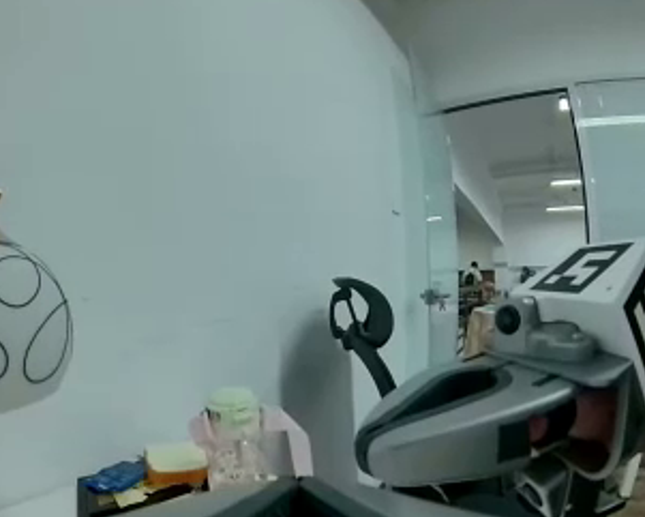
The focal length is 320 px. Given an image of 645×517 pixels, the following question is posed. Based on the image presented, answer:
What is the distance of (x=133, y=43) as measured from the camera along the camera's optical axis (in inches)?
21.68

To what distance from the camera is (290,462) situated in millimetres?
383

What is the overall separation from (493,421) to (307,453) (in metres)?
0.354

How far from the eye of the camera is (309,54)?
3.461 ft

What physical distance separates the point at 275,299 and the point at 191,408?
34.5cm

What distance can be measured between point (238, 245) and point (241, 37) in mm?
577

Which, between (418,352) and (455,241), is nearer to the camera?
(418,352)

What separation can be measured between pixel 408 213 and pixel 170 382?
4.521 feet

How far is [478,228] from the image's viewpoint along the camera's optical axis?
462.7 centimetres

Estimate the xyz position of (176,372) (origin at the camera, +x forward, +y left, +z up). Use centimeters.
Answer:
(57.0, 28.8, -21.9)

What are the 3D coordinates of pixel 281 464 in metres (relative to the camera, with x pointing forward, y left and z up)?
(0.385, 0.053, -0.282)

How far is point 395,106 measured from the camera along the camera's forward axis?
5.443ft

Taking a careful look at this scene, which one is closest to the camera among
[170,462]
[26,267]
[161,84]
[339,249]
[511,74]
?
[26,267]

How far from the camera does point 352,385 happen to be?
1.107 metres

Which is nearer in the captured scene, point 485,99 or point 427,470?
point 427,470

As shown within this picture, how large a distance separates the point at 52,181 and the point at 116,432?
44.5 cm

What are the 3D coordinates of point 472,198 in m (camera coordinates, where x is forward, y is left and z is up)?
(3.835, -1.816, 0.760)

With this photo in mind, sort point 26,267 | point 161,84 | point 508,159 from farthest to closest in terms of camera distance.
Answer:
point 508,159 → point 161,84 → point 26,267

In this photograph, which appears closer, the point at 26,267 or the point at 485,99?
the point at 26,267

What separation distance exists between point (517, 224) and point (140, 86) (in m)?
5.515

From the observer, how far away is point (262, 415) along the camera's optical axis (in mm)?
400

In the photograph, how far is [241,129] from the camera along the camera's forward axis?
77.6 centimetres

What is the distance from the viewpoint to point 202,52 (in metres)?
0.693
